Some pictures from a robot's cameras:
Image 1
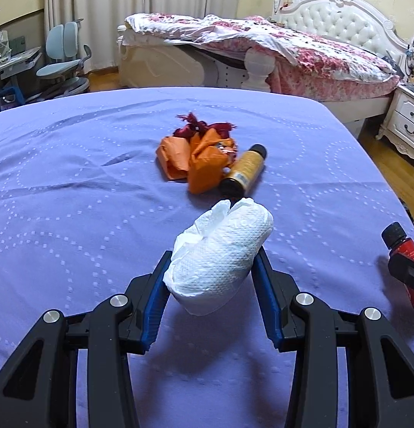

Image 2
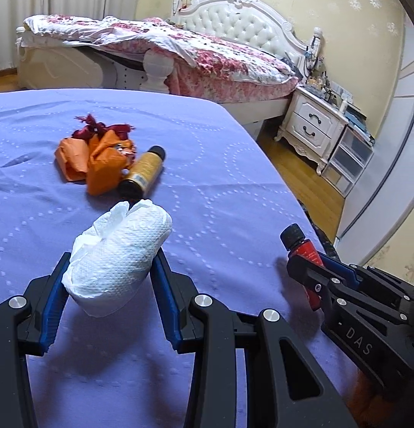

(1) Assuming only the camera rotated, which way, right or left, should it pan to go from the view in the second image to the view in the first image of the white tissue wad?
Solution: left
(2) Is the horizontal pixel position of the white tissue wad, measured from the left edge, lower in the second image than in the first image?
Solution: yes
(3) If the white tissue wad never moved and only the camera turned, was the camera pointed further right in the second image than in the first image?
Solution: yes
